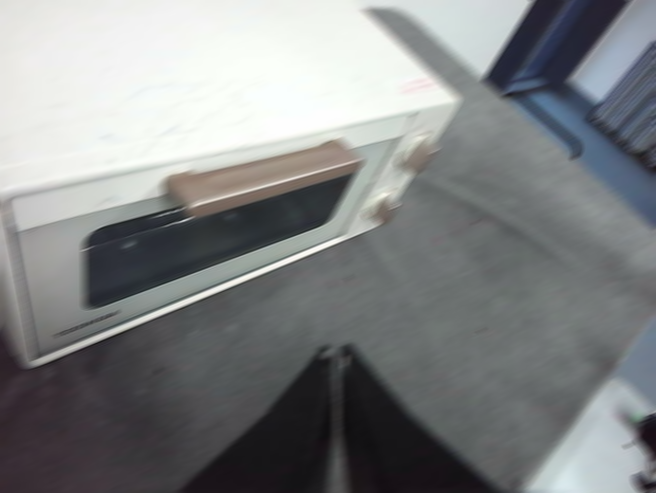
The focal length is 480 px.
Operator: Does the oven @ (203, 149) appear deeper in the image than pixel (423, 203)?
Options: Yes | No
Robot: No
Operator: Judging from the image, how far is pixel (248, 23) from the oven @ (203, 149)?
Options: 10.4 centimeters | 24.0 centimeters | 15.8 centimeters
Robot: 15.8 centimeters
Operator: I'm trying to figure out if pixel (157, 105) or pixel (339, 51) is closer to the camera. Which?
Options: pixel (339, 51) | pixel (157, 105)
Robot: pixel (157, 105)
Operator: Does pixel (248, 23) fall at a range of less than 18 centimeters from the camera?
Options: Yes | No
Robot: No
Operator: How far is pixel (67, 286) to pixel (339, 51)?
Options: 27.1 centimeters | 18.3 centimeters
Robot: 27.1 centimeters
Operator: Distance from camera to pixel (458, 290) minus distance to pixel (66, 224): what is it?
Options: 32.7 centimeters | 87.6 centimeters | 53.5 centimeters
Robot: 32.7 centimeters
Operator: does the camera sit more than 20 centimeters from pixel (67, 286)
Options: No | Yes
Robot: Yes
